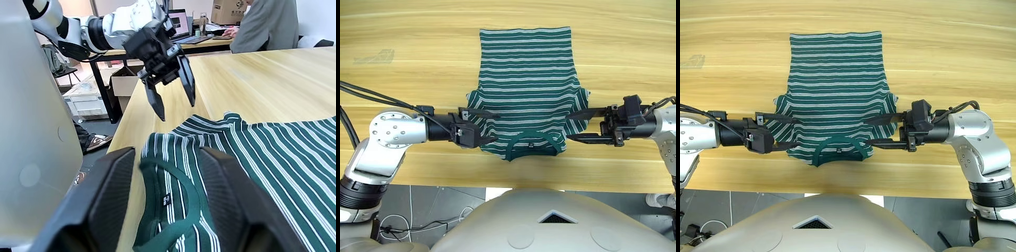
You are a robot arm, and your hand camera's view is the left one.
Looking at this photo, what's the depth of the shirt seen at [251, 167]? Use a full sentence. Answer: The shirt seen at [251, 167] is at a depth of 246 mm.
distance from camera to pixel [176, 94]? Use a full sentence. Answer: Pixel [176, 94] lies at roughly 501 mm from the camera.
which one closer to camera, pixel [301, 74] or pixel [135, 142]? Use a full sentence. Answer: Of pixel [301, 74] and pixel [135, 142], nearest the camera position is pixel [135, 142].
